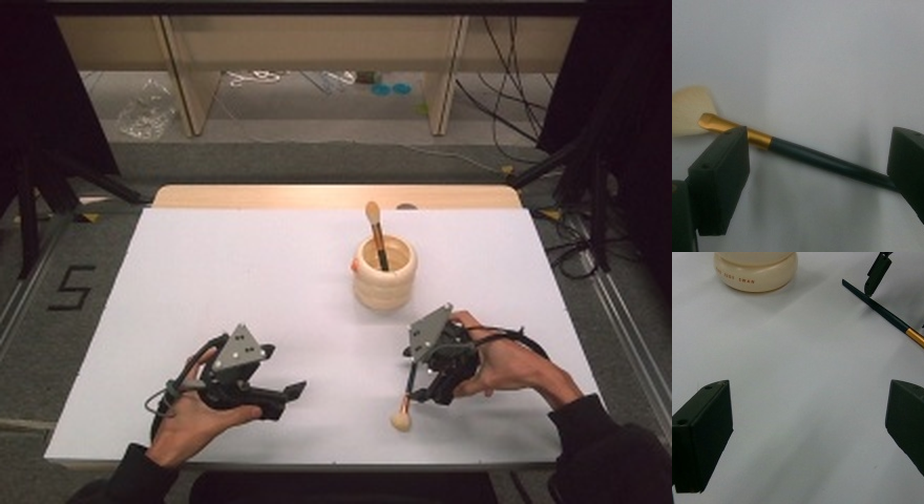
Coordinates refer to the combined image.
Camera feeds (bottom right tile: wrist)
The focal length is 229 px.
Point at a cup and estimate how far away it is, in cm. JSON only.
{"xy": [756, 272], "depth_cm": 24.9}
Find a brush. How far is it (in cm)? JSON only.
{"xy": [894, 323], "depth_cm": 24.9}
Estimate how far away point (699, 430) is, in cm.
7.1
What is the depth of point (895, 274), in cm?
31.7
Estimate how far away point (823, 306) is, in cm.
26.8
